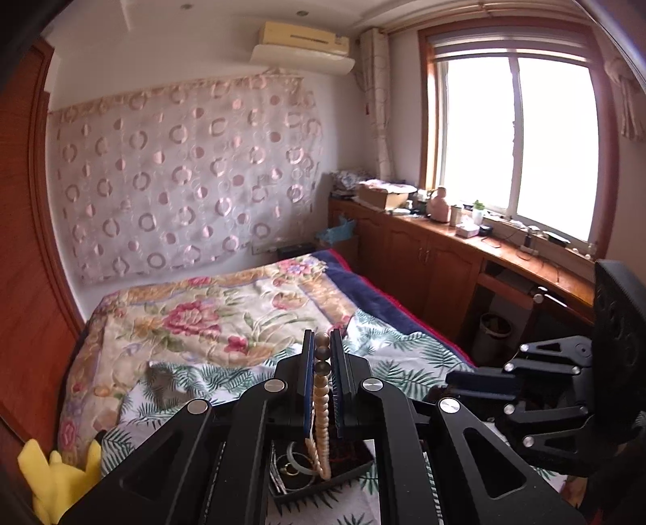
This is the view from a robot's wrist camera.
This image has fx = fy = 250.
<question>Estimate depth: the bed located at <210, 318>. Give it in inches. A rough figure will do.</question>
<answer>39 in</answer>
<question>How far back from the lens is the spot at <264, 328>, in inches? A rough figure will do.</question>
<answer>38 in</answer>
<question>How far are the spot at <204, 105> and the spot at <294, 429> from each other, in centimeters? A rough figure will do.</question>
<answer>207 cm</answer>
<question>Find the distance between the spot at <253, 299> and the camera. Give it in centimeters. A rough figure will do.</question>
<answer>115 cm</answer>
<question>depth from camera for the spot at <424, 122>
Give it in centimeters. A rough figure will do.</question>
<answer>159 cm</answer>
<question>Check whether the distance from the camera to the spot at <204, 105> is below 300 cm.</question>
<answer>yes</answer>
